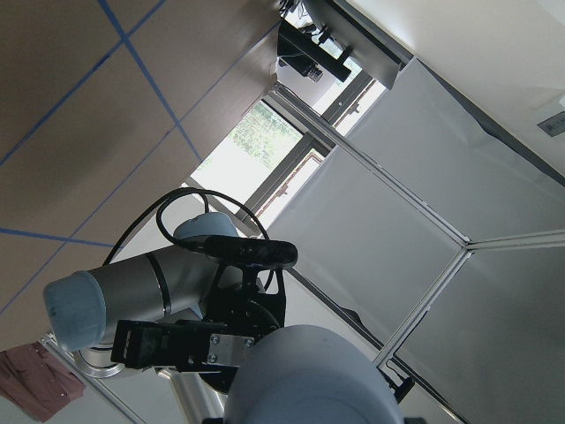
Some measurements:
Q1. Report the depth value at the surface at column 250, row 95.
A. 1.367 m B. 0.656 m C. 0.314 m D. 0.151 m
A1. A. 1.367 m

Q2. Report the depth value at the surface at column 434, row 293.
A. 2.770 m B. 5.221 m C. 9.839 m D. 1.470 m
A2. D. 1.470 m

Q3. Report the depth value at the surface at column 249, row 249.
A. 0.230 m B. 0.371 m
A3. B. 0.371 m

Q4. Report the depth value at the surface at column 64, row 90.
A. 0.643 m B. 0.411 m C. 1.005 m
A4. A. 0.643 m

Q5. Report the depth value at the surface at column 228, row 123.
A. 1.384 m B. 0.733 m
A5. A. 1.384 m

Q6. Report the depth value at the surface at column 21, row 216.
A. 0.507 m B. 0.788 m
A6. B. 0.788 m

